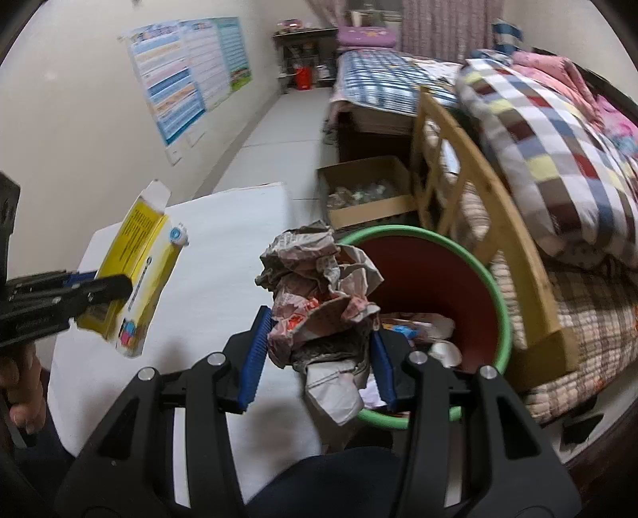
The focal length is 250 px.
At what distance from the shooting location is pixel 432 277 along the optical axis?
1.109ft

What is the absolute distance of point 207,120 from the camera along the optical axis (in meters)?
1.12

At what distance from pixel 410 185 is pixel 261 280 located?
2.487 feet

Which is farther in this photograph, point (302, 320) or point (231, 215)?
point (231, 215)

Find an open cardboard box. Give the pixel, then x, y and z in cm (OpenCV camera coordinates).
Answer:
(367, 191), at (18.0, -21.6, 87.0)

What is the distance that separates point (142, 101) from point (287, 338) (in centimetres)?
107.3

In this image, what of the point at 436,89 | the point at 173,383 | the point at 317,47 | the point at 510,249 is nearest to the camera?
the point at 173,383

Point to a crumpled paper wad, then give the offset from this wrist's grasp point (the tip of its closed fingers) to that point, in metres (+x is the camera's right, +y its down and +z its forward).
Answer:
(319,287), offset (0.000, -0.020, -0.018)

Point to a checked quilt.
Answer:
(550,132)

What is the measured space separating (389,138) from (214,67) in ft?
3.74

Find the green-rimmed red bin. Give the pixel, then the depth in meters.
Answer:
(431, 275), 0.336 meters

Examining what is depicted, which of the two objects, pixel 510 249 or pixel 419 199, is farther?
pixel 419 199

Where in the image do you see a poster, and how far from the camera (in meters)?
(188, 80), 0.874 meters

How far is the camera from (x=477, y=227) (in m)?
0.37

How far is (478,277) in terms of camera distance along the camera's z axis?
26.5 centimetres

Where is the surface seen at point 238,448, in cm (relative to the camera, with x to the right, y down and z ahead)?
(-8.5, 21.2, 18.8)

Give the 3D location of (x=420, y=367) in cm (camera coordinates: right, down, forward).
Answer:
(3.4, 3.9, 7.0)

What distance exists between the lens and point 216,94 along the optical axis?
1147mm

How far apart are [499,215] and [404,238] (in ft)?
0.48

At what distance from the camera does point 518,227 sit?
0.753 ft

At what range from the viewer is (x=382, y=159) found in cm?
81.3

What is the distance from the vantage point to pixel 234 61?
1.25 m
